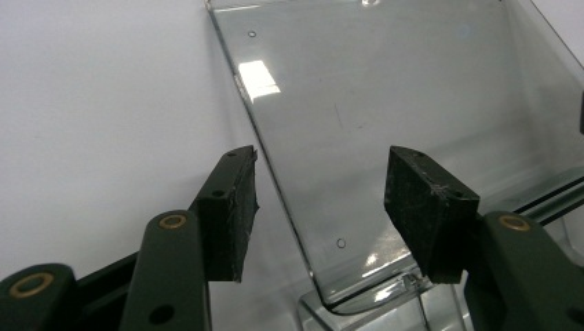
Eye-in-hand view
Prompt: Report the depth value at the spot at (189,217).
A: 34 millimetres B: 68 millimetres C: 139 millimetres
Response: B

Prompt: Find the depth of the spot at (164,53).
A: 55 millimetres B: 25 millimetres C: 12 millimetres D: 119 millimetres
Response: D

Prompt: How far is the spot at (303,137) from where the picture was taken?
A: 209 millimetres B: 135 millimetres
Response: B

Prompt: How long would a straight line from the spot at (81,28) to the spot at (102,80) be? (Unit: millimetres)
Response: 20 millimetres

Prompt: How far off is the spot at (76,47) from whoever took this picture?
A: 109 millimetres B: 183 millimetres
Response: A

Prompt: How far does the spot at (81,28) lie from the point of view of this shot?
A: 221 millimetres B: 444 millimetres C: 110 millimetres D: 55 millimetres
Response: C

